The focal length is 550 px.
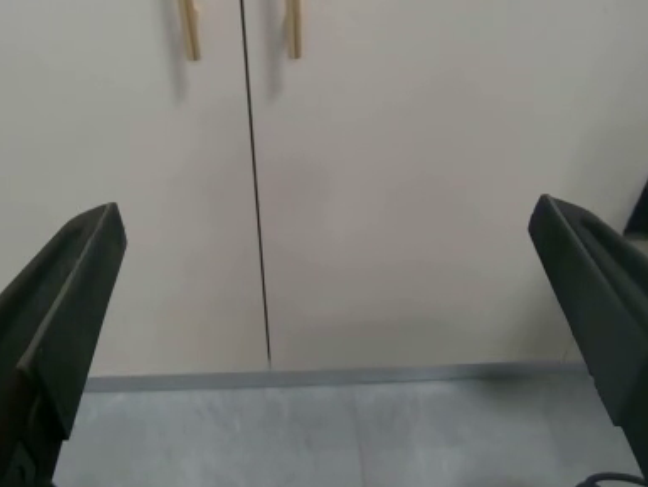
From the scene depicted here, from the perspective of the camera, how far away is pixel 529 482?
28.41 inches

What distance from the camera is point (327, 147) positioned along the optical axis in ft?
1.689

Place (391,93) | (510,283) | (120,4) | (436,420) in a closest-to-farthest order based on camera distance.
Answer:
(120,4), (391,93), (510,283), (436,420)

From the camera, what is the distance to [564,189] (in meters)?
0.579

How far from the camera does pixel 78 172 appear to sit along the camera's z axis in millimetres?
500

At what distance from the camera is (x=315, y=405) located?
0.794 m

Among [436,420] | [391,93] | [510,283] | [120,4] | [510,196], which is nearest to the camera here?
[120,4]

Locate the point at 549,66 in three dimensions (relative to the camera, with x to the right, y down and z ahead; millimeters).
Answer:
(194, -153, 487)

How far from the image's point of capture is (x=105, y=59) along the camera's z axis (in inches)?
17.12

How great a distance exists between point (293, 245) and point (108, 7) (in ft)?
0.946

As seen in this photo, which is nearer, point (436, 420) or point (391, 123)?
point (391, 123)

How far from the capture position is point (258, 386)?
2.653 ft

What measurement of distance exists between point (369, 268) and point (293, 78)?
0.796 ft

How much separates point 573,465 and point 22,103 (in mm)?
773

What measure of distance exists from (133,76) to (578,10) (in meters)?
0.368

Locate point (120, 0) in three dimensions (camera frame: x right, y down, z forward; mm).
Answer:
(-156, -185, 406)

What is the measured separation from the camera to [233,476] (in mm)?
714

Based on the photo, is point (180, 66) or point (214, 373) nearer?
point (180, 66)

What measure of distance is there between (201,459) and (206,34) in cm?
54.9

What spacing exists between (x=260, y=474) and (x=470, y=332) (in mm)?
330

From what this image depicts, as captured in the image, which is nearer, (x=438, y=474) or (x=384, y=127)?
(x=384, y=127)

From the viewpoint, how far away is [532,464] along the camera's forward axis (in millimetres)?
741

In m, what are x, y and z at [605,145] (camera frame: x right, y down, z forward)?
(0.272, -0.095, 0.550)
